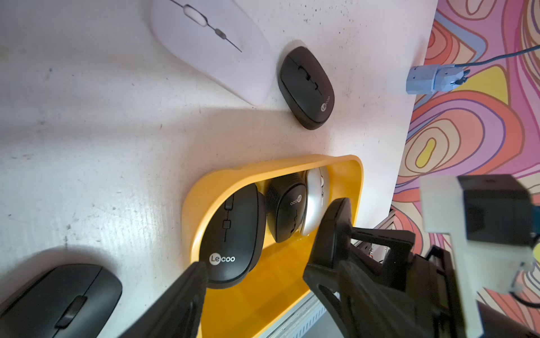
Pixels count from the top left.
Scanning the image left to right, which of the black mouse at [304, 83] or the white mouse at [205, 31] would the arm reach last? the black mouse
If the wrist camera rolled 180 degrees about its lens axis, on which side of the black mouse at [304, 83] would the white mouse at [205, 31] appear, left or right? right
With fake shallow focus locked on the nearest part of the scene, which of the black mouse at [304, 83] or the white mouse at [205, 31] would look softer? the black mouse
